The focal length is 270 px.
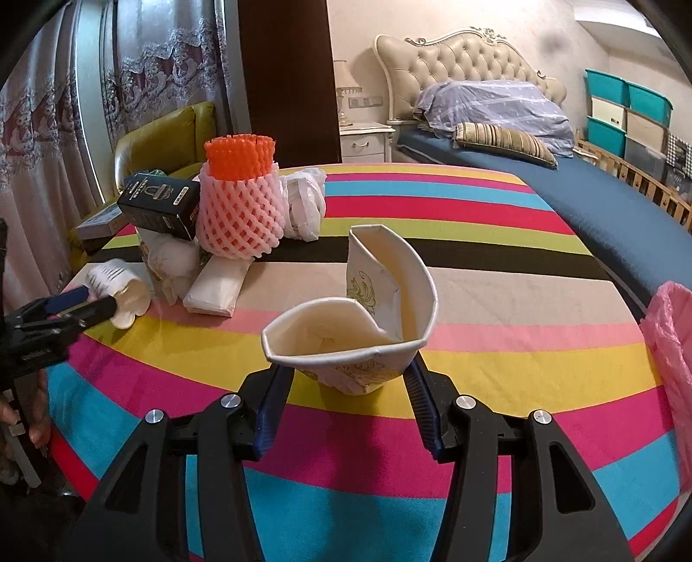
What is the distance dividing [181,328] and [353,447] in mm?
161

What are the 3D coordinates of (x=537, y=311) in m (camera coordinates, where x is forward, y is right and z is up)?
(0.168, 0.146, -0.020)

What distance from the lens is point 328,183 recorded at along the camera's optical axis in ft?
1.293

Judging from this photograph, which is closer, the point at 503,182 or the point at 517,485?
the point at 517,485

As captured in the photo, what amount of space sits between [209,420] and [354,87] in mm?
1950

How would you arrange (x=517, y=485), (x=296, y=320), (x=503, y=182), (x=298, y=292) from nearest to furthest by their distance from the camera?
(x=517, y=485)
(x=296, y=320)
(x=298, y=292)
(x=503, y=182)

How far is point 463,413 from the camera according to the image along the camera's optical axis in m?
0.067

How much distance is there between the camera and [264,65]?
0.556 metres

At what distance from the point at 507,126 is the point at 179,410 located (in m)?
1.933

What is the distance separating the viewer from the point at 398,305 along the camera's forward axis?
0.370ft

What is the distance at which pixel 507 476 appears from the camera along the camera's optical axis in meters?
0.089

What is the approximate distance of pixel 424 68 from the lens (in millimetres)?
1410

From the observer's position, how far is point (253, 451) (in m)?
0.060

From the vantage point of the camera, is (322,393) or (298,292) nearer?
(322,393)

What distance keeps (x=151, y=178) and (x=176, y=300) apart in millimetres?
117

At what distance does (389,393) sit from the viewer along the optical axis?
0.137 m

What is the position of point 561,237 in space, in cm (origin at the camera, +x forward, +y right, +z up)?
(24.5, 26.0, 6.0)

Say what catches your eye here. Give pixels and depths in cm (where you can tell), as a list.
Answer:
- pink bag (668,346)
- desk (519,303): 17.7 cm
- black box (162,205): 17.0 cm
- foam net sleeve (238,208)
- crushed paper cup (353,333): 10.1 cm
